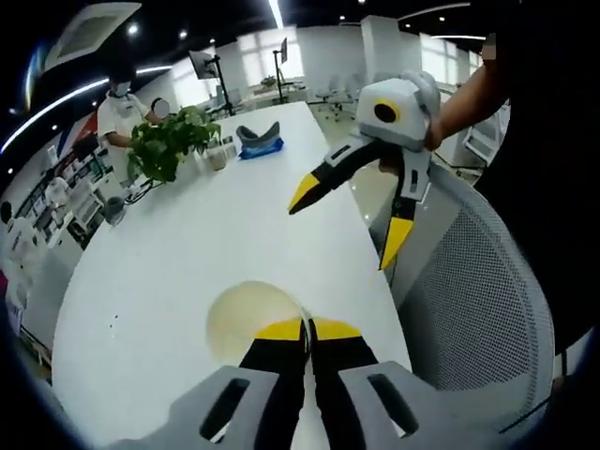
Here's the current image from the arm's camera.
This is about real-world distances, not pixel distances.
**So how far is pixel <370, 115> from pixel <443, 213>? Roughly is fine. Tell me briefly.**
About 7in.

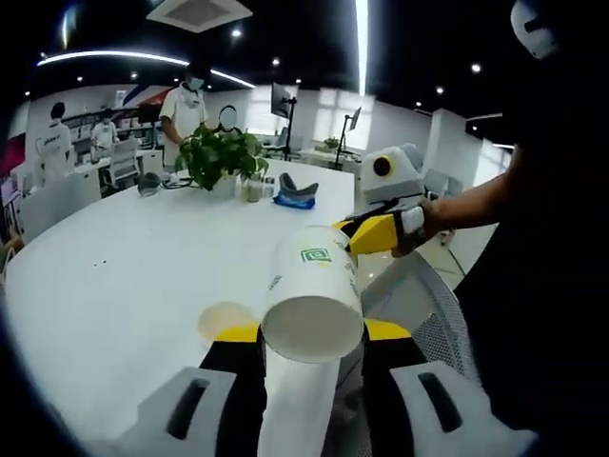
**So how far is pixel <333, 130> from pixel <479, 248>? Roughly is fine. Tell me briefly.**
About 178in.

